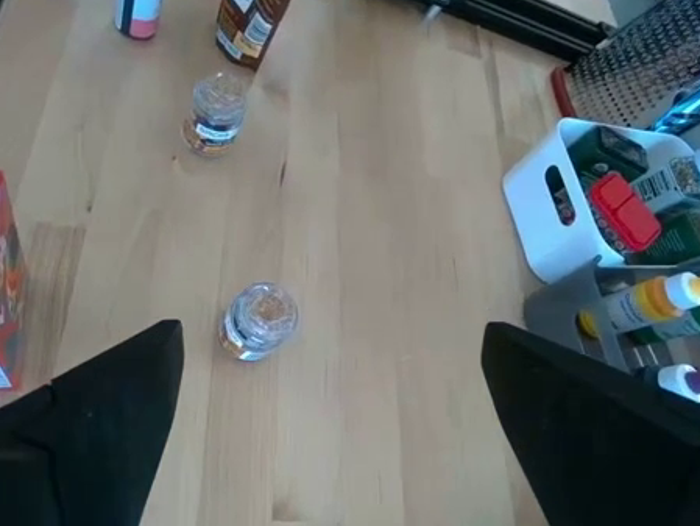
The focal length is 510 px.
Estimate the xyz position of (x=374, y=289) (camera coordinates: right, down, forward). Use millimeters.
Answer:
(19, 21, 411)

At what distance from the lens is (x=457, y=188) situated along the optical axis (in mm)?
502

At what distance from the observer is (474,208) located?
50.1cm

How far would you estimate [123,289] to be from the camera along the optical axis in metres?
0.318

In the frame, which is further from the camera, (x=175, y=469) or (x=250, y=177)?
(x=250, y=177)

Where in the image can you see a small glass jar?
[261,319]

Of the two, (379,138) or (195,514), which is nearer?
(195,514)

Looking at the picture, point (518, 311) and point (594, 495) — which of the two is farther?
point (518, 311)

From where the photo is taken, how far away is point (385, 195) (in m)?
0.456

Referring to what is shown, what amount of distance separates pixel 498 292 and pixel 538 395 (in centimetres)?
39.2

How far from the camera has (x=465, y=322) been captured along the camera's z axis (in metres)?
0.441

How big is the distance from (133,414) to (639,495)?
0.072m

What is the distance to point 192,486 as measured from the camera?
294mm

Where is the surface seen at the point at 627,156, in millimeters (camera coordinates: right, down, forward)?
(252, -97, 493)

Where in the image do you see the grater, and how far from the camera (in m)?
(675, 36), 0.548 m

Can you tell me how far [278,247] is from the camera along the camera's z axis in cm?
38.5

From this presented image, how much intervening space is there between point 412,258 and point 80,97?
293 mm

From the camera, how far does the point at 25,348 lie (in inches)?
10.94

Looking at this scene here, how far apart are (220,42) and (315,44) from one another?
0.103 metres
